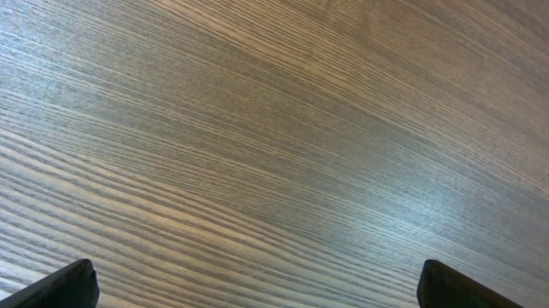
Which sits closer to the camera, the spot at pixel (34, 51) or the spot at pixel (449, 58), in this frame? The spot at pixel (34, 51) is nearer the lens.
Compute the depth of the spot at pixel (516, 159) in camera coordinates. 35.5 cm.
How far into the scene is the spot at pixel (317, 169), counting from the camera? Maybe 28.4 cm.
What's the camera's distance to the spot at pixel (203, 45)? Looks like 25.2 cm.
